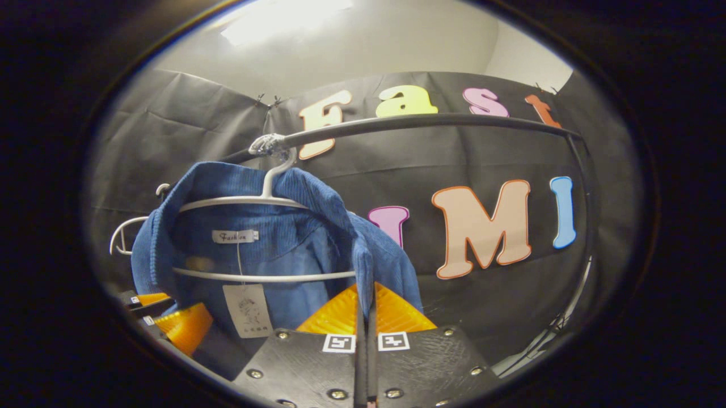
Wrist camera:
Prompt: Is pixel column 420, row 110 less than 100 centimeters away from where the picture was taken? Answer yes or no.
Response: Yes

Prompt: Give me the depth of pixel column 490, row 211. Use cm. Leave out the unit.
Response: 43.7

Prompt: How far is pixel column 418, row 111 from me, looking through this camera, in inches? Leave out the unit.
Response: 22.4

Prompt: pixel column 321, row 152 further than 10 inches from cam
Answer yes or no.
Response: Yes

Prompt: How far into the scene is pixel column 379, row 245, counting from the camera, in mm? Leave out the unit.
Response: 214

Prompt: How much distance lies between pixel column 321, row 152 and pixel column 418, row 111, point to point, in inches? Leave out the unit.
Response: 16.1

